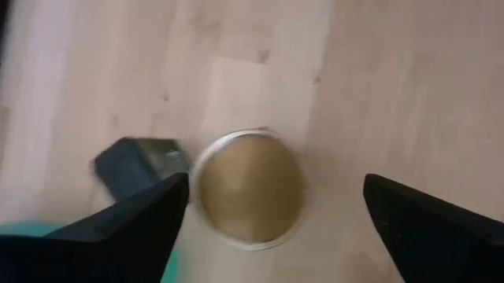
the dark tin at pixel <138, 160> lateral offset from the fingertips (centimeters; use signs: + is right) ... -7.9
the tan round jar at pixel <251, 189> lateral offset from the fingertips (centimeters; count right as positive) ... -1.1
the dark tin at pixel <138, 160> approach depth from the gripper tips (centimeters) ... 4.2
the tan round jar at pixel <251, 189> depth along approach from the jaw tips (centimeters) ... 1.0
